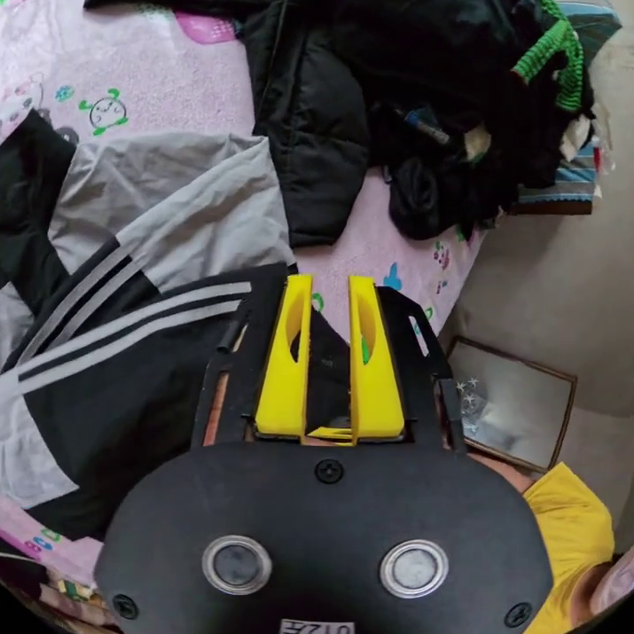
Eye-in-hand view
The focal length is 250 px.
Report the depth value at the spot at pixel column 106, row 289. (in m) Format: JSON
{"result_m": 0.199}

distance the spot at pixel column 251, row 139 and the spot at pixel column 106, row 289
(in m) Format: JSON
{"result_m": 0.242}

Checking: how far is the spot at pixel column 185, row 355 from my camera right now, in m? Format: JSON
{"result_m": 0.246}

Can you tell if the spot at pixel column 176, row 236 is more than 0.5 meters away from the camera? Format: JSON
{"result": false}

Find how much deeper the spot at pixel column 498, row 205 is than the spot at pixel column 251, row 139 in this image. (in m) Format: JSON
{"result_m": 0.441}

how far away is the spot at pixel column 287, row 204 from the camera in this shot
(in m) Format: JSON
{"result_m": 0.322}

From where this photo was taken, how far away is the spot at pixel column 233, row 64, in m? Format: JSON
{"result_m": 0.230}

